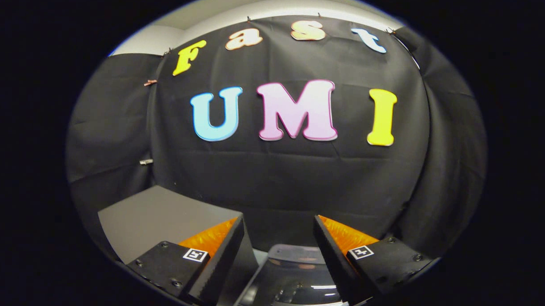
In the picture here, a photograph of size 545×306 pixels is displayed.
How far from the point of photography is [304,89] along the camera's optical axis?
1.955 feet

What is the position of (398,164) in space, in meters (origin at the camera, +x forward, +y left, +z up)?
(0.568, -0.706, -0.070)

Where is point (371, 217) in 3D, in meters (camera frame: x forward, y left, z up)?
(0.674, -0.648, -0.491)

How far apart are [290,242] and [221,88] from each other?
122.3 cm

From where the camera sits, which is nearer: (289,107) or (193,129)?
(289,107)

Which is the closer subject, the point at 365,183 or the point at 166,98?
the point at 365,183

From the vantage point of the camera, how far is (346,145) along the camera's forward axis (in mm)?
614

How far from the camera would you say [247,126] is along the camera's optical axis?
68.9 cm

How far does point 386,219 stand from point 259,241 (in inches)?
38.35

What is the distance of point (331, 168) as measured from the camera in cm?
65.4

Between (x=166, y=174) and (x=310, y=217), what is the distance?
108.3cm

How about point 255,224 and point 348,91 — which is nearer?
point 348,91

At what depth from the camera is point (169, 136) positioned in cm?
78.5

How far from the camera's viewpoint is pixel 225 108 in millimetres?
685

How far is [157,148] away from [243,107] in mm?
746

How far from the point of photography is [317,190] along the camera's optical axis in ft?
2.277

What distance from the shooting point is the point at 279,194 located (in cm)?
74.0
